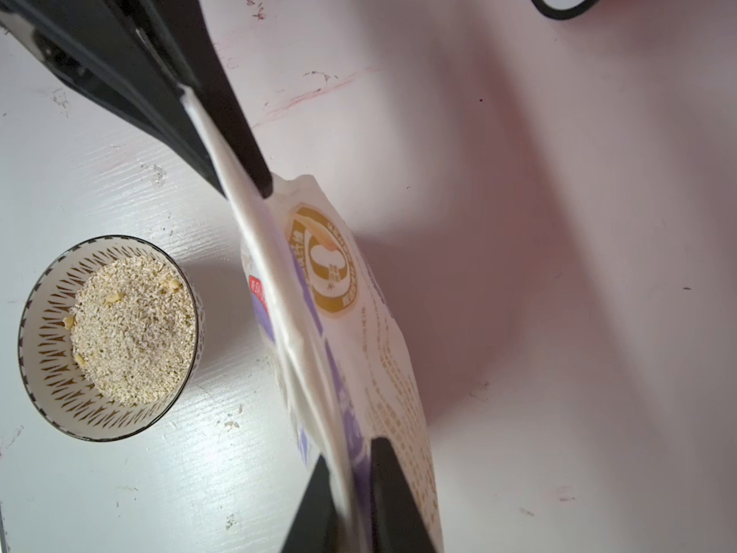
Give the lateral move that would center the gripper on the patterned bowl at (x=83, y=412).
Answer: left by 0.168 meters
if the hand moves 0.2 meters straight ahead, does it still fall short of the patterned bowl at (x=83, y=412)
Yes or no?
Answer: no
